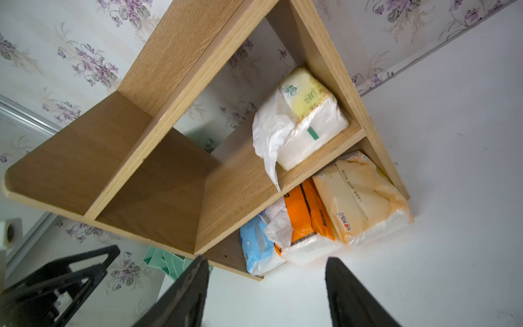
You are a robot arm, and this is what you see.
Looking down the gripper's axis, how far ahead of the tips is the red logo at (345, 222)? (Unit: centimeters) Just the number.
14.3
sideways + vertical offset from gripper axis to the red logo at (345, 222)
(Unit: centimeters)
right 12.0, down 10.6
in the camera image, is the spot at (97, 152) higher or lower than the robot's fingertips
higher
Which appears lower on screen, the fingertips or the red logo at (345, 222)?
the fingertips
